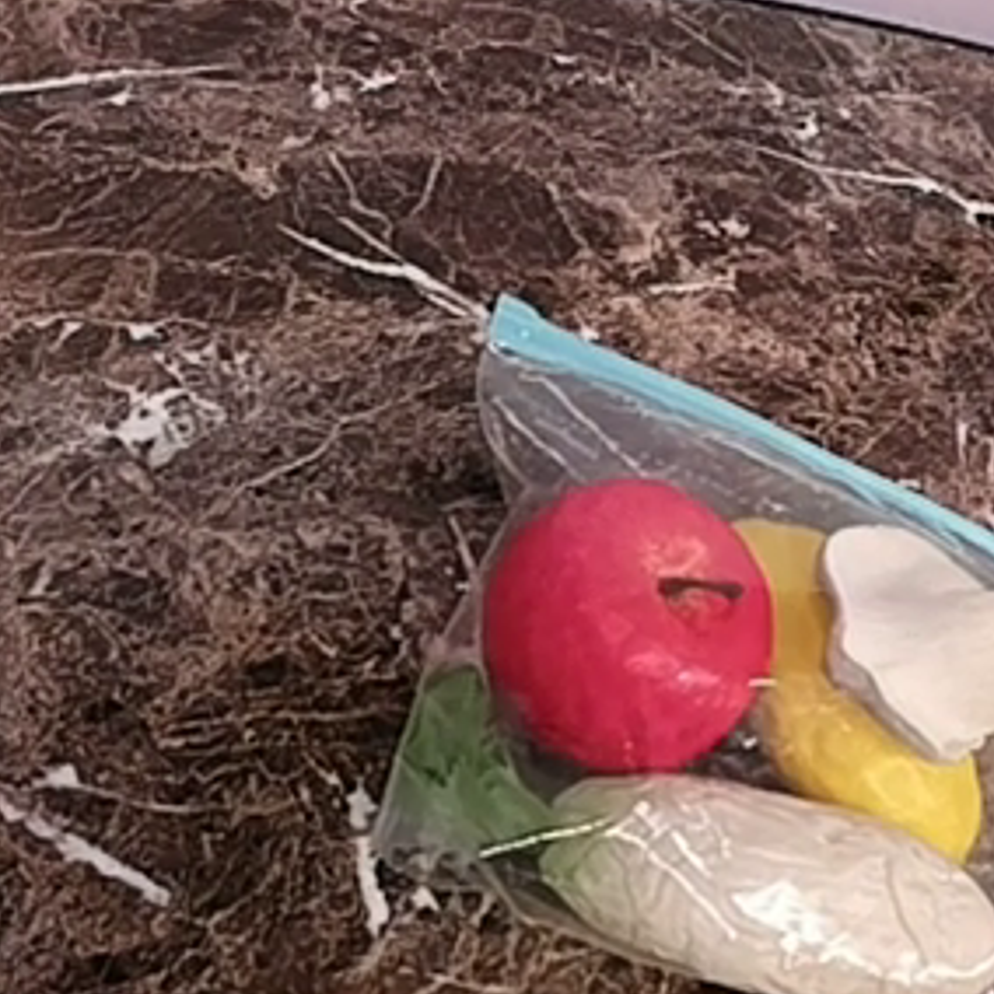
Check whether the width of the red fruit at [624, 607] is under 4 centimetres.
no
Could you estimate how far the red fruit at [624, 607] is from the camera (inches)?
11.5 inches
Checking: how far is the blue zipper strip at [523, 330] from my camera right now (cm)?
35.0 centimetres
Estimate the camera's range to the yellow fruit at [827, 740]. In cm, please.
32.1 centimetres
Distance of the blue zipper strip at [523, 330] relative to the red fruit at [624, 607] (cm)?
10.7 centimetres
